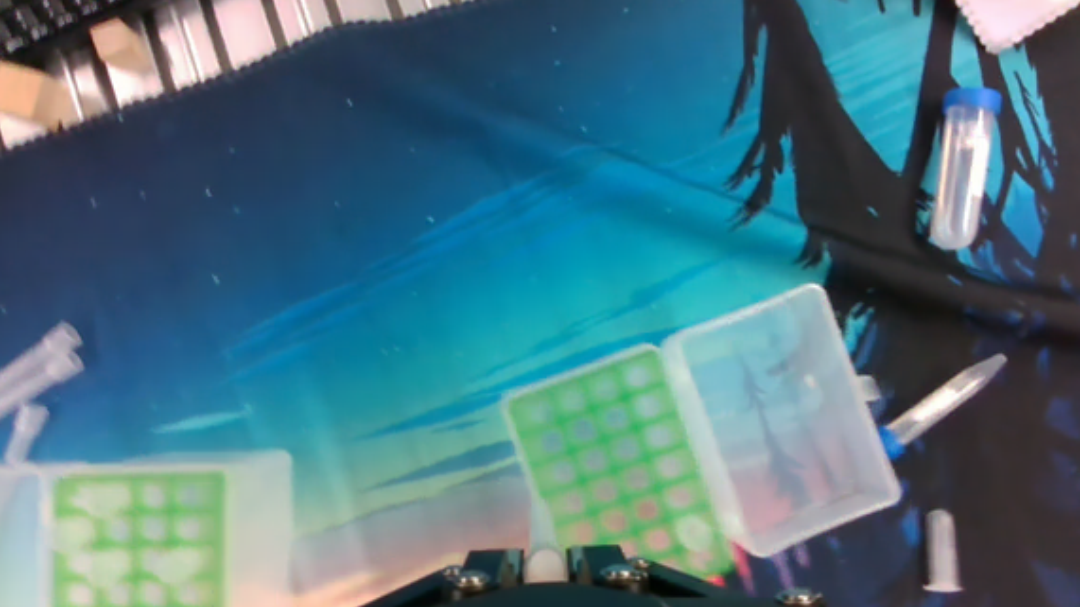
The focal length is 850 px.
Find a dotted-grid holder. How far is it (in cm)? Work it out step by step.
Location: (137, 600)
Endpoints: (53, 568), (224, 568)
Size in the image = 224 − 53 = 171 px
True size ≈ 8.3 cm
Depth = focal length × true size ÷ size in the image = 850 × 8.3 ÷ 171 = 41.3 cm
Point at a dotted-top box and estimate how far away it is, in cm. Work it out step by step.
Location: (594, 418)
Endpoints: (547, 506), (693, 455)
Size in the image = √((693 − 547)² + (506 − 455)²) = 155 px
True size ≈ 8.0 cm
Depth = focal length × true size ÷ size in the image = 850 × 8.0 ÷ 155 = 43.9 cm
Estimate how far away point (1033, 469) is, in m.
0.577
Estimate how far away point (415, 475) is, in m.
0.570
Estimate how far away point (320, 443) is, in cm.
57.0
